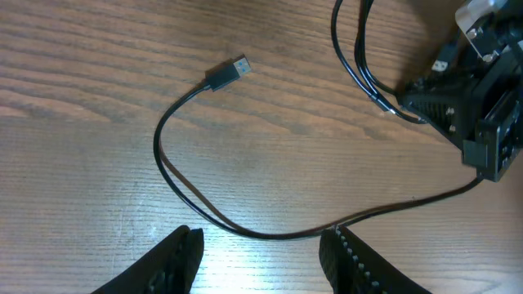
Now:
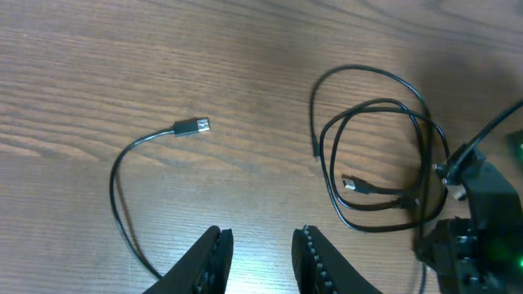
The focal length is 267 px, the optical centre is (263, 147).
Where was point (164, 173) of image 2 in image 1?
[198, 137]
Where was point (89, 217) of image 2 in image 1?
[107, 193]
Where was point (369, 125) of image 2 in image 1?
hidden
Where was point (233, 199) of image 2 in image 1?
[280, 166]
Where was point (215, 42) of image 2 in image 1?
out of view
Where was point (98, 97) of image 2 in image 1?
[99, 33]
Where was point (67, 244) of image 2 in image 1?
[84, 225]
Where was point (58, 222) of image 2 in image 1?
[68, 200]
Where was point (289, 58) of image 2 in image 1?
out of view
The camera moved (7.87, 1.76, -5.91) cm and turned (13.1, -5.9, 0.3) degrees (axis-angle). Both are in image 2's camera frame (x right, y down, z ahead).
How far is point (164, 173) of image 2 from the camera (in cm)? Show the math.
In image 1: (198, 137)
Lens distortion: small
Without the rotation = (198, 137) rotated by (-13.1, 5.9, -0.3) degrees = (226, 199)
Disparity in x = 226 - 164 = 62 px
Pixels from centre = 226 - 263 = -37 px
Depth = (focal length * move right - pixels from centre * move ahead) / disparity = (267 * 7.87 - (-37) * (-5.91)) / 62 = (2101.29 - 218.67) / 62 = 1882.62 / 62 = 30.4 cm
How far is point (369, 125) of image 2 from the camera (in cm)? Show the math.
In image 1: hidden, so can't triangulate
Depth by eye: about 33.5 cm
